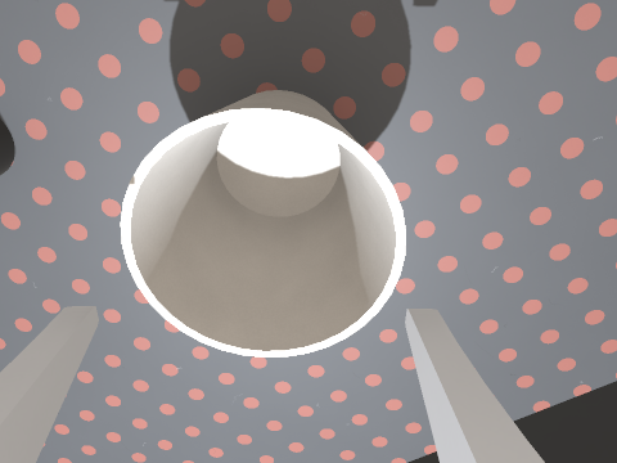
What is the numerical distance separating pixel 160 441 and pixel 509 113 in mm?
275

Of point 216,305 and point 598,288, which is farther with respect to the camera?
point 598,288

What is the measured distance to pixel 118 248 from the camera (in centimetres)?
24.1

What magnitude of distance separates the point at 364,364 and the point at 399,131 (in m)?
0.133

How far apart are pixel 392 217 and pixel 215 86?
0.341 feet

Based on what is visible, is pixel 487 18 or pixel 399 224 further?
pixel 487 18

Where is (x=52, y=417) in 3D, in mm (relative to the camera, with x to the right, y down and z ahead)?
(-49, 36, 92)

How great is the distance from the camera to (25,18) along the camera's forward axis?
0.624ft

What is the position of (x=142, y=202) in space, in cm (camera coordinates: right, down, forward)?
(-5.1, -0.9, 14.7)

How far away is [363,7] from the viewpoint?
188mm

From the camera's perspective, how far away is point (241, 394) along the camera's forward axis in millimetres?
287

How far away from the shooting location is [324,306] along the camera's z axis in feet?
0.574

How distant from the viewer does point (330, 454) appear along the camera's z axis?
31.1 centimetres

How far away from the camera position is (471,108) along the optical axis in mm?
207

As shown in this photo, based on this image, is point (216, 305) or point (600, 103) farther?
point (600, 103)

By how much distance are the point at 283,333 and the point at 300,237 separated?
0.173 feet

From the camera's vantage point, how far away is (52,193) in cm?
22.6
